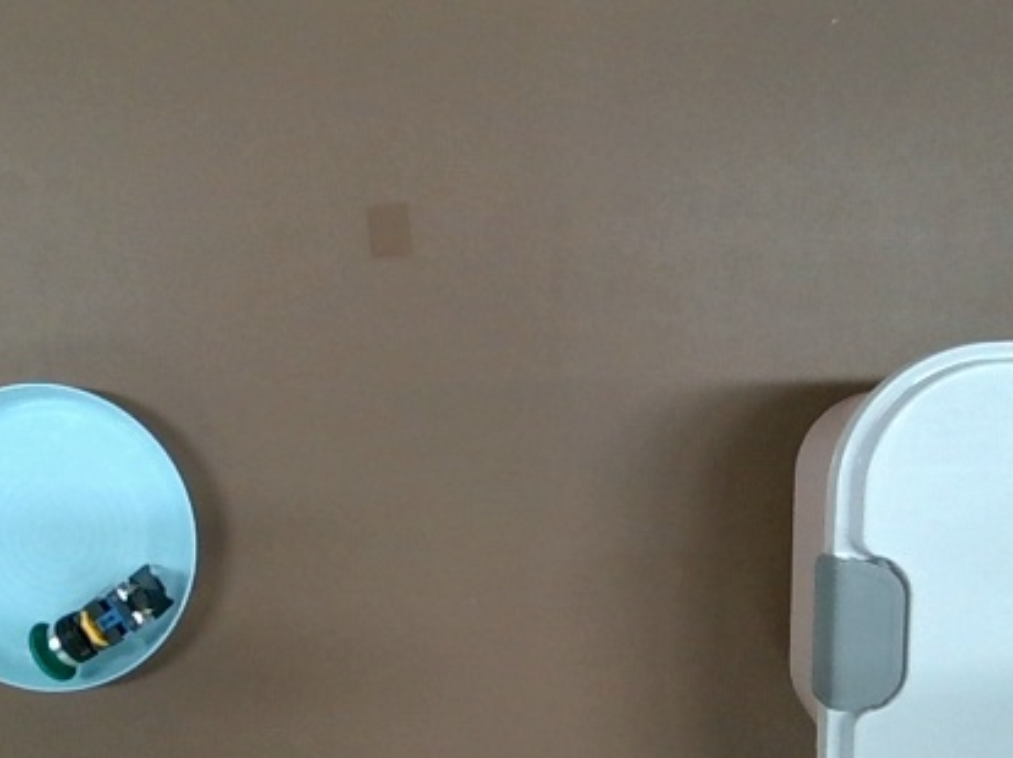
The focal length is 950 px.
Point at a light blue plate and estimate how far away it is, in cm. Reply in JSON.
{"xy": [40, 492], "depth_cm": 56.9}
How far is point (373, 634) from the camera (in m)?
0.565
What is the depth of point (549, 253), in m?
0.529
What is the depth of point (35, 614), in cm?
57.9
